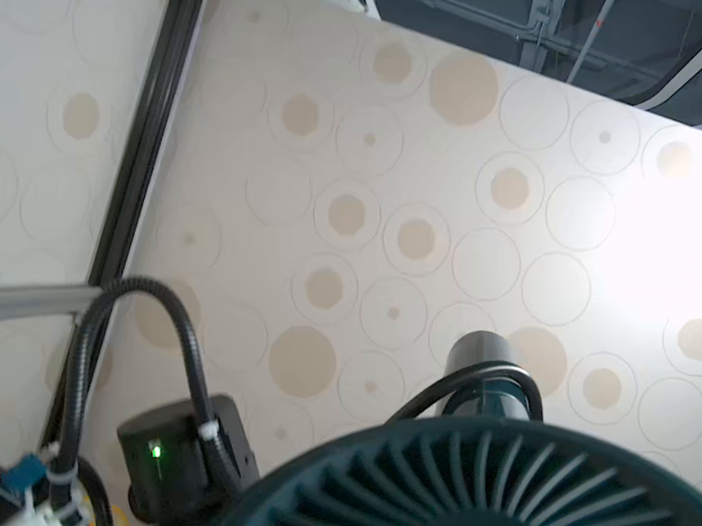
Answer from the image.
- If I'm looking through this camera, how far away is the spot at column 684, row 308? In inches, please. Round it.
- 26in.
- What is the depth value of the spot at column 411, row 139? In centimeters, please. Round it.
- 78cm.
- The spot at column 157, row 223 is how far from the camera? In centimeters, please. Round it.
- 88cm.
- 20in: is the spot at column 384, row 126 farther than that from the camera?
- Yes.
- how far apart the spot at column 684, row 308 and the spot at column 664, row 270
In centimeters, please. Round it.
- 6cm.
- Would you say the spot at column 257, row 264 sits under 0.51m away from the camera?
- No.
